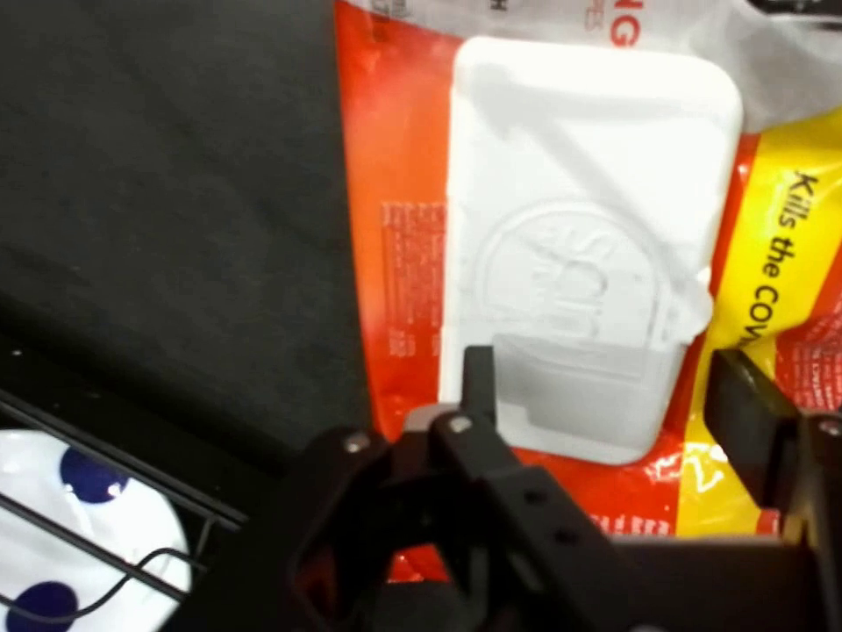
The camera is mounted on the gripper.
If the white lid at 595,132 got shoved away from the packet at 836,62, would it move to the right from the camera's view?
no
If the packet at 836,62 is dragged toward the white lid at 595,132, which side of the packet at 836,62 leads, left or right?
left
